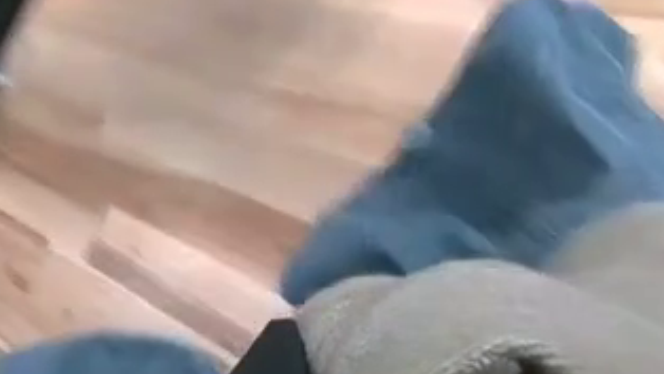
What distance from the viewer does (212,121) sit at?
0.462 m

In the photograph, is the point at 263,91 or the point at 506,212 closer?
the point at 506,212

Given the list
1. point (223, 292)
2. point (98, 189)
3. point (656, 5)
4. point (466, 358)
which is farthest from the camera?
point (98, 189)

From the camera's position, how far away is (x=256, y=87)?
0.454m

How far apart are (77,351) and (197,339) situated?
0.245ft

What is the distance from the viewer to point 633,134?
30.0 cm

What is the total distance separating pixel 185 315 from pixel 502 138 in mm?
213

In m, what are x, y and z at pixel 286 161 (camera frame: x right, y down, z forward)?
(-0.029, -0.015, 0.424)

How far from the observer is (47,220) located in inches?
19.68

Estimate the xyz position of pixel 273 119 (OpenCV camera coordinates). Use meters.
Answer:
(-0.038, -0.042, 0.439)

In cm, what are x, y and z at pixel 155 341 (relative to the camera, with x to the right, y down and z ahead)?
(-10.8, 9.4, 40.5)

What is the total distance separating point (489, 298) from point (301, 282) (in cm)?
25.7

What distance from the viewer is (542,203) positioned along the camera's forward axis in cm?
30.6

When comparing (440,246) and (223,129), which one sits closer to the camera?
(440,246)

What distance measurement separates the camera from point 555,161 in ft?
1.002

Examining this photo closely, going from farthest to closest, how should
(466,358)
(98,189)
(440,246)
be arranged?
1. (98,189)
2. (440,246)
3. (466,358)

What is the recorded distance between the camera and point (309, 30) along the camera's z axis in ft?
1.480

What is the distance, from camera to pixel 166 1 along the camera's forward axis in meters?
0.522

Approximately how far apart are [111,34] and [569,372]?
1.711 ft

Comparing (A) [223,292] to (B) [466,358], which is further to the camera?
(A) [223,292]

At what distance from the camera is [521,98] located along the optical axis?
32.2 cm

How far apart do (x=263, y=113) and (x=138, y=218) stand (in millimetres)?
113

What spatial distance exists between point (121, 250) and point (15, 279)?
105 mm
